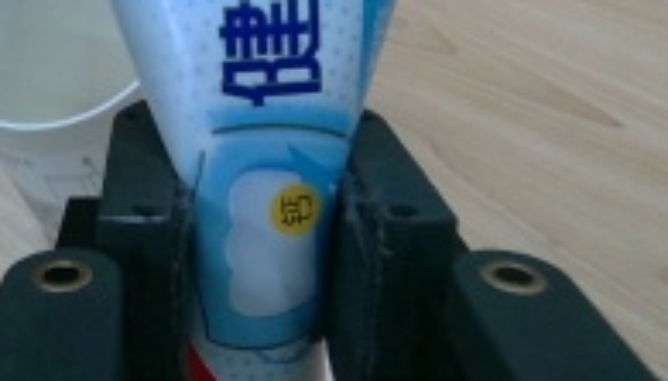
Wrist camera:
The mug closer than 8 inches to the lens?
nope
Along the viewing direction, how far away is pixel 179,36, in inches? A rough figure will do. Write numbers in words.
three inches
